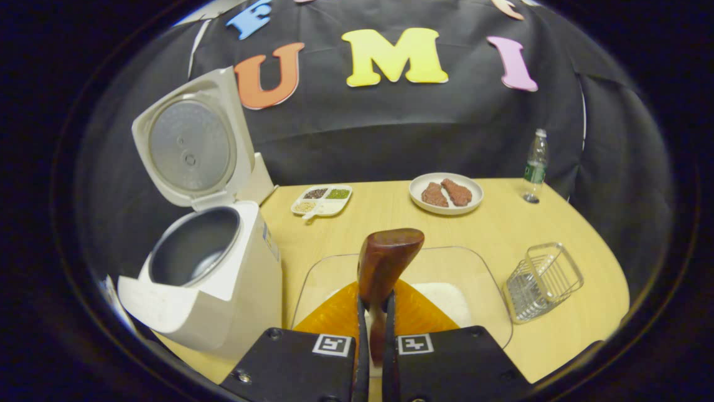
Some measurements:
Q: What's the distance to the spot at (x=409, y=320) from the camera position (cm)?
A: 8.1
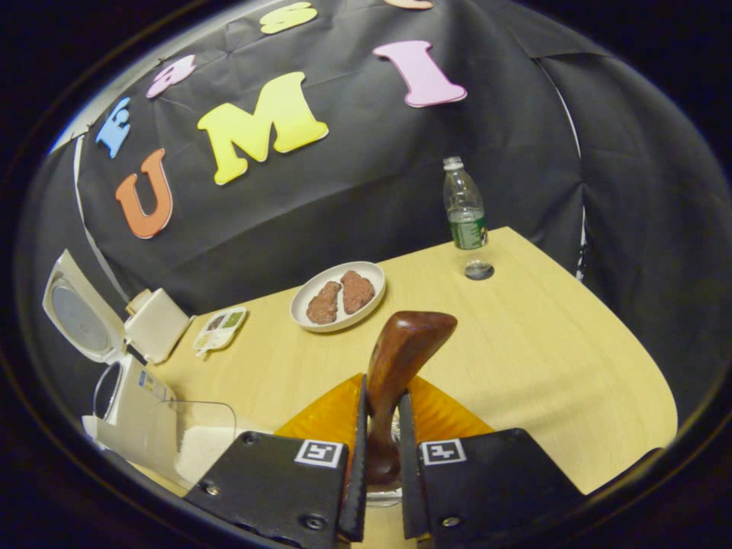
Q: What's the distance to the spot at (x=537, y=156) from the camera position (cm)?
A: 49.4
